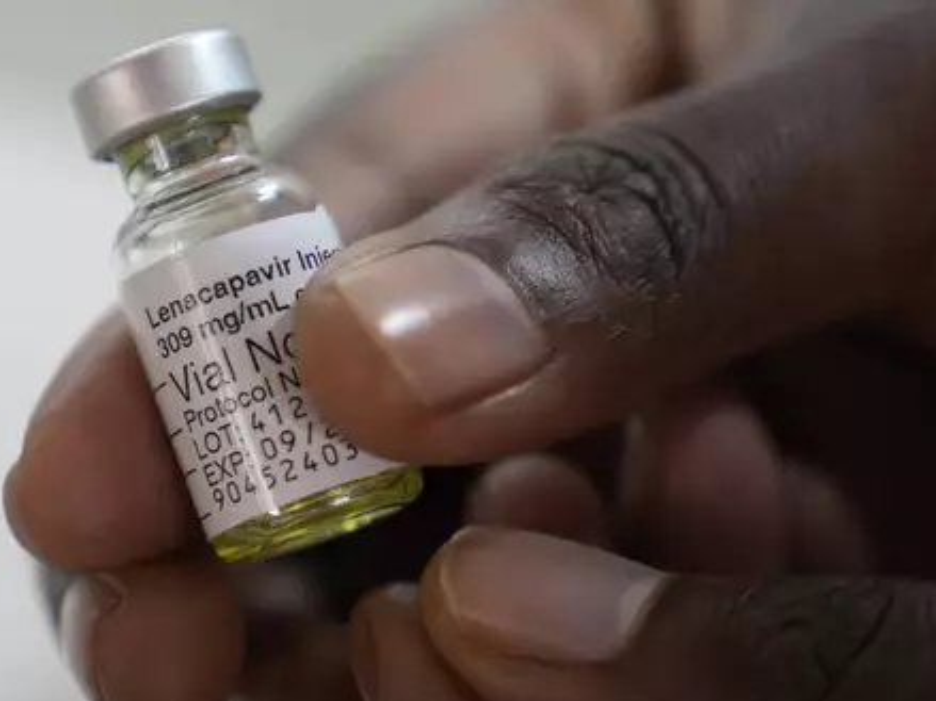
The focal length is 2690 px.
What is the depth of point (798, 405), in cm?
24.7
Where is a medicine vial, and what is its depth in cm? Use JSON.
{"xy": [227, 299], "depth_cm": 18.4}
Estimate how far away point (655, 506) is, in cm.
22.6
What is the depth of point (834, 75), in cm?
19.8
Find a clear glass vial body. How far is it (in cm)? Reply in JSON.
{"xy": [210, 207], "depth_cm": 18.9}
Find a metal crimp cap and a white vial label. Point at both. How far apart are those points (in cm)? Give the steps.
Metal crimp cap: pixel (163, 88), depth ≈ 18.8 cm
White vial label: pixel (241, 371), depth ≈ 18.4 cm
Difference across the image ≈ 2.1 cm
Depth difference = 18.8 - 18.4 = 0.4 cm
Distance = sqrt(difference across the image^2 + depth difference^2) = sqrt(2.1^2 + 0.4^2) = 2.1 cm
